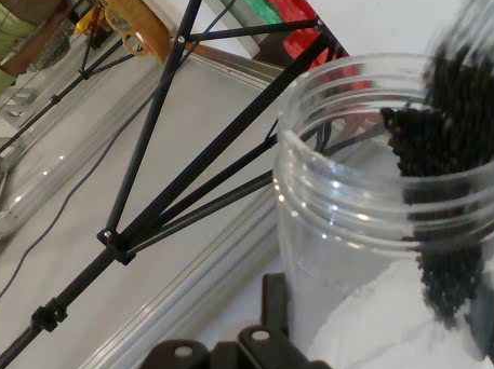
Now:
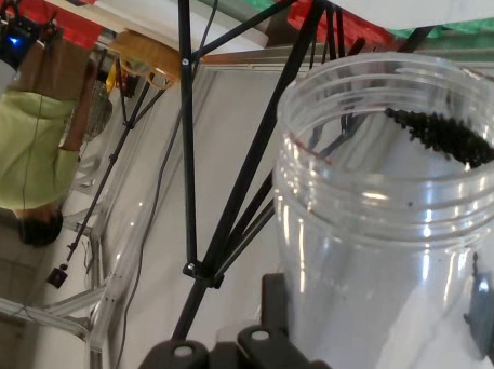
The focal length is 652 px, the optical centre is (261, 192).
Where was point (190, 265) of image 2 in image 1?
[107, 233]
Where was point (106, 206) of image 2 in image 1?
[25, 143]
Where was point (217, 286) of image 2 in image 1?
[125, 262]
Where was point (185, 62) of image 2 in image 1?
[181, 39]
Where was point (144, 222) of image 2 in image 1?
[58, 176]
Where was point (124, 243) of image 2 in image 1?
[31, 187]
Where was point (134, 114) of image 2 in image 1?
[93, 67]
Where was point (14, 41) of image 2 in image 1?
out of view
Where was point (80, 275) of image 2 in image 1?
out of view
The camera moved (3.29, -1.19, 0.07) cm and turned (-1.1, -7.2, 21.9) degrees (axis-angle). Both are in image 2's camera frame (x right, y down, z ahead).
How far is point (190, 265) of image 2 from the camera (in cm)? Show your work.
Match in image 1: (107, 233)
Lens distortion: small
Corrected for the turn = (107, 233) rotated by (1.1, 7.2, -21.9) degrees = (213, 258)
Disparity in x = 213 - 190 = 23 px
Pixels from centre = 213 - 261 = -48 px
Depth = (focal length × move right - pixels from centre × move ahead) / disparity = (652 × 3.29 - (-48) × 0.07) / 23 = (2145.08 - (-3.36)) / 23 = 2148.44 / 23 = 93.4 cm
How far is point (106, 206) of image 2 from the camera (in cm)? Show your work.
Match in image 1: (25, 143)
Lens distortion: small
Corrected for the turn = (25, 143) rotated by (1.1, 7.2, -21.9) degrees = (109, 206)
Disparity in x = 109 - 106 = 3 px, too small to triangulate
Estimated depth ≈ 434.7 cm
